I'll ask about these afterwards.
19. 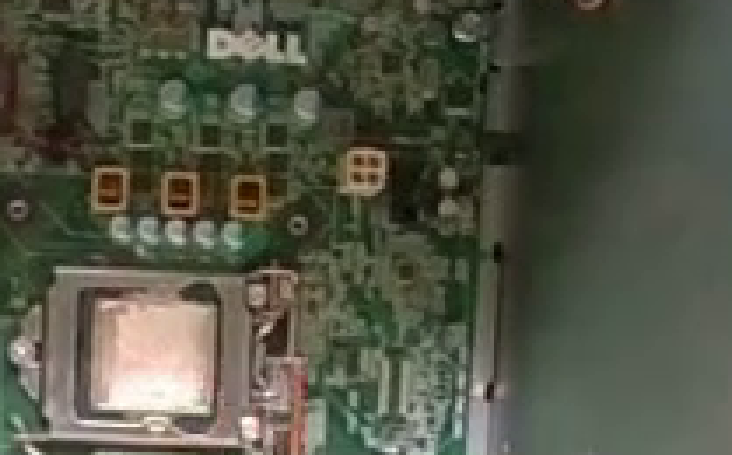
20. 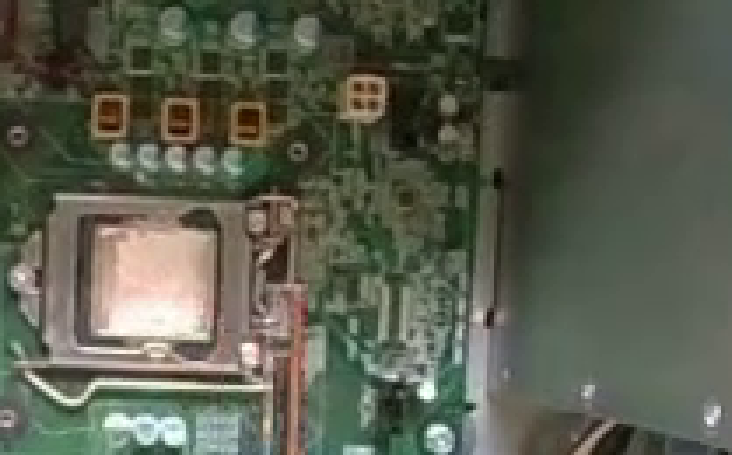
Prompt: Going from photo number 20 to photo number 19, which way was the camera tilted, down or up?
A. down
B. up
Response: B.

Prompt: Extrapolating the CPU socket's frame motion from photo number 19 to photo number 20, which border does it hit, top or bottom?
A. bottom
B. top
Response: B.

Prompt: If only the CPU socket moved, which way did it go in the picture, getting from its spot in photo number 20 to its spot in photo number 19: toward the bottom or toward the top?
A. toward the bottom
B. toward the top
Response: A.

